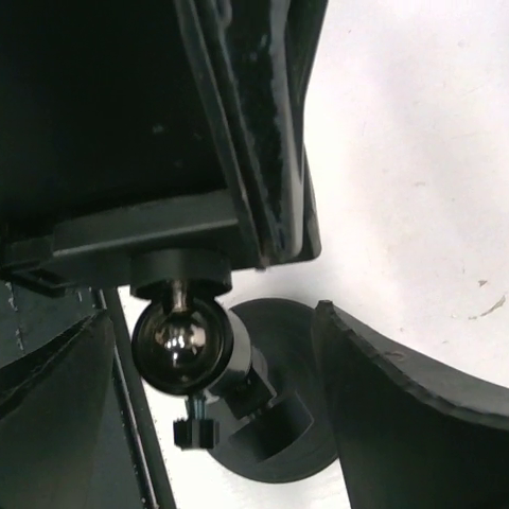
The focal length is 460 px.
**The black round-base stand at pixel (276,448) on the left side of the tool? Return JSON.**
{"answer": false}

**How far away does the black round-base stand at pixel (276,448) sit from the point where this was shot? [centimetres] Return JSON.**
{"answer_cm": 14.7}

